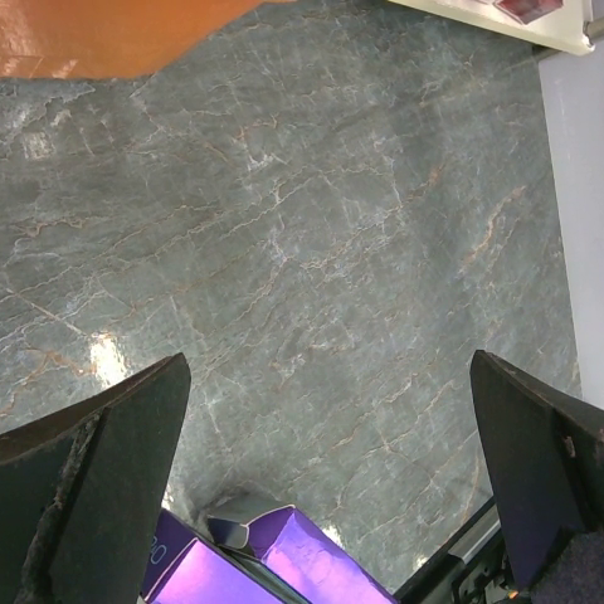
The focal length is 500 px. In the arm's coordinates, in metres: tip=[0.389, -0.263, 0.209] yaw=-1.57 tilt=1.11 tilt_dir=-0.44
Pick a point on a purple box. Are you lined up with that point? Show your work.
Purple box: pixel (269, 531)
Going straight down, the gripper lands at: (122, 351)
Offset right in the picture ≈ 0.081 m
Offset up in the picture ≈ -0.116 m
Picture right, in the arm's axes = (cos(yaw), sin(yaw)) = (cos(-1.57), sin(-1.57)) = (0.001, -1.000)
Picture up, in the arm's axes = (-sin(yaw), cos(yaw)) = (1.000, 0.001)
Move = offset right × picture right + offset up × picture up = 0.081 × (0.001, -1.000) + (-0.116) × (1.000, 0.001) = (-0.116, -0.081) m
Target = tip + move = (0.389, -0.263) + (-0.116, -0.081) = (0.273, -0.344) m
Length of the move = √((-0.116)² + (-0.081)²) = 0.141 m
Lined up (within 0.02 m)? 0.141 ≥ 0.02, so no
